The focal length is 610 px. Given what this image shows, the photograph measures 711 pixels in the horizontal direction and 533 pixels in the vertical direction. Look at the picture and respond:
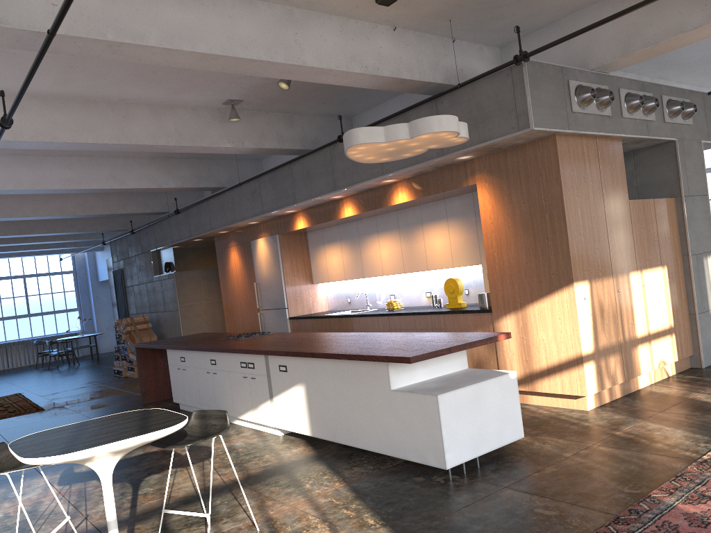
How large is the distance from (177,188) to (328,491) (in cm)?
739

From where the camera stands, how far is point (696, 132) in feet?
24.7

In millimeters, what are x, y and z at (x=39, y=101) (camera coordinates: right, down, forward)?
(-3708, -1934, 6668)

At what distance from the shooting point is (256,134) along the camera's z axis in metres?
8.27

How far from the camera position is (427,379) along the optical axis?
515 centimetres

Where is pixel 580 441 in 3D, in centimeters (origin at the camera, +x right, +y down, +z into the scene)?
(165, 134, 512)

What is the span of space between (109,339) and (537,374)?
1893 cm

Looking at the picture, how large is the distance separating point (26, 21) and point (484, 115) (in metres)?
3.83

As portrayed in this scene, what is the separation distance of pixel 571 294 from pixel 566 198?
36.8 inches

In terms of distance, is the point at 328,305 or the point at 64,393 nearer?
the point at 328,305

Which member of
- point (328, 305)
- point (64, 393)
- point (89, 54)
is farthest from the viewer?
point (64, 393)

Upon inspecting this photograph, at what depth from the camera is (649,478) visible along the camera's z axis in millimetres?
4134

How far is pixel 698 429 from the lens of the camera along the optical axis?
16.5ft

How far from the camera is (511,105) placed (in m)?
5.68

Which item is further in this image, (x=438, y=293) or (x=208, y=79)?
(x=438, y=293)

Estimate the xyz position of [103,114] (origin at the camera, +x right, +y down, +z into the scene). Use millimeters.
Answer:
(-3198, -1908, 7072)

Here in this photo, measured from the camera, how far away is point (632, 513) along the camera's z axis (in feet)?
11.8

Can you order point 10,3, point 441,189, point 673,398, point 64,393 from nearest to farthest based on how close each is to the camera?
point 10,3, point 673,398, point 441,189, point 64,393

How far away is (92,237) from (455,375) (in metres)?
14.4

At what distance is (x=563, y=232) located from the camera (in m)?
5.96

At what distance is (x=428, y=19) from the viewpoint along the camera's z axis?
5943 millimetres

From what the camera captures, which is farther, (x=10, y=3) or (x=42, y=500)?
(x=42, y=500)

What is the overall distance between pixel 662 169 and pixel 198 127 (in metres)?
5.74
